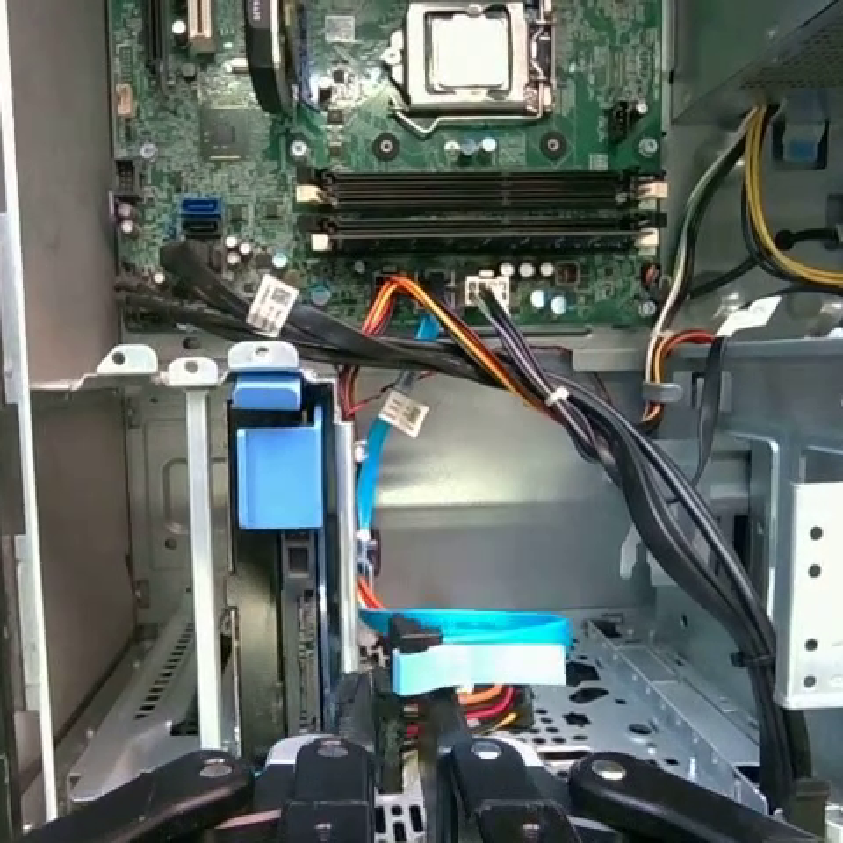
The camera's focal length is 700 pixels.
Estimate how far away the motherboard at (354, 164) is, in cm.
31.1
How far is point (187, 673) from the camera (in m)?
0.268
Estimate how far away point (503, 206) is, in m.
0.305
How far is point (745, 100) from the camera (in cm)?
29.7
